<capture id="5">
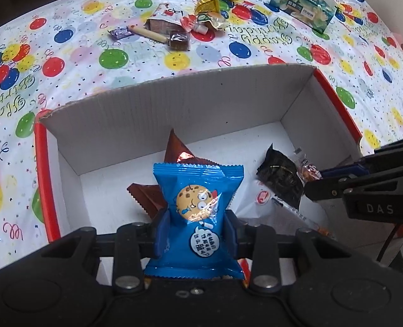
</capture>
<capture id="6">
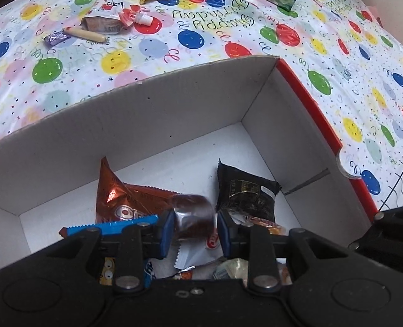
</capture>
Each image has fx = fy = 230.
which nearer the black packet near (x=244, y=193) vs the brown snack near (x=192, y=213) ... The brown snack
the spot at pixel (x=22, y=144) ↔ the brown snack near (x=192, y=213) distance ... 5 in
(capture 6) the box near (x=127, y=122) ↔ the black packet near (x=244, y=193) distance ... 5 in
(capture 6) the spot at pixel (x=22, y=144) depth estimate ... 5 in
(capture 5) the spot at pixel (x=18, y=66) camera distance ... 11 in
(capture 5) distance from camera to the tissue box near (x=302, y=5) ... 17 in
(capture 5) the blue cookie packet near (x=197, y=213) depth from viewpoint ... 6 in
